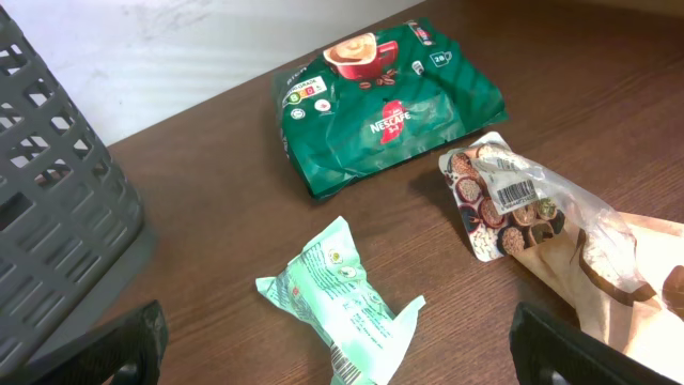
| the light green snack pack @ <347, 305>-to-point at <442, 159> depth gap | 49 mm |
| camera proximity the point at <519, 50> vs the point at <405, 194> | the point at <405, 194> |
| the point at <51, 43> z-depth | 458 mm |
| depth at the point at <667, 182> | 254 mm |
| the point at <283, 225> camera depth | 327 mm |
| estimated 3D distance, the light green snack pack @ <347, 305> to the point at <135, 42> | 501 mm |
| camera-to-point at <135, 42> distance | 496 mm |
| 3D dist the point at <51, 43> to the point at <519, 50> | 613 mm |
